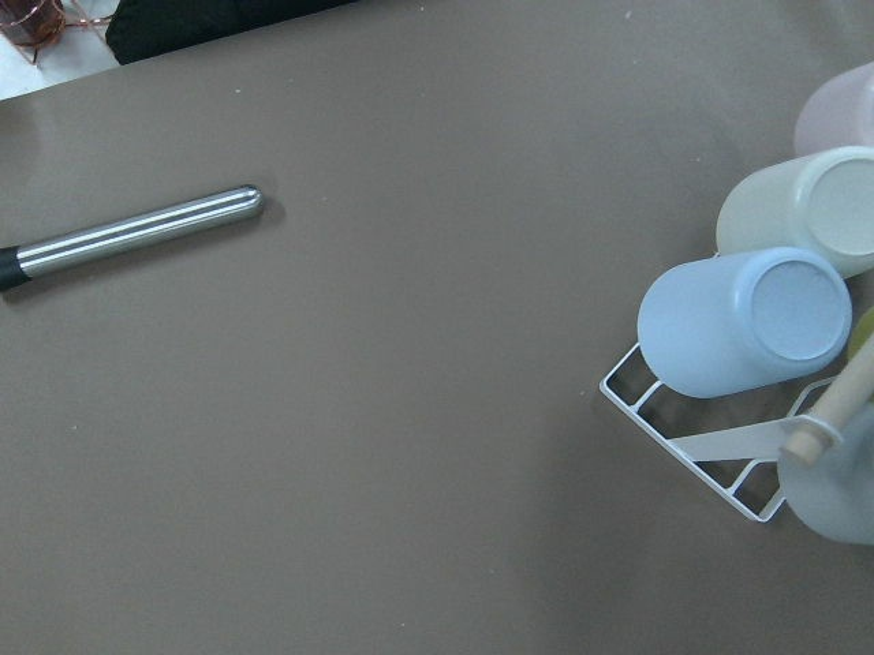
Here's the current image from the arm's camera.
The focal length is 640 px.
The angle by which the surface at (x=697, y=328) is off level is 76 degrees.
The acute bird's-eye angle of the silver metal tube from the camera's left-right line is 15 degrees.
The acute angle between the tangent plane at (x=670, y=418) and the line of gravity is 88 degrees.
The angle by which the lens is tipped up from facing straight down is 14 degrees.
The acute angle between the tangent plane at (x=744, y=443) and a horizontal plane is 89 degrees.
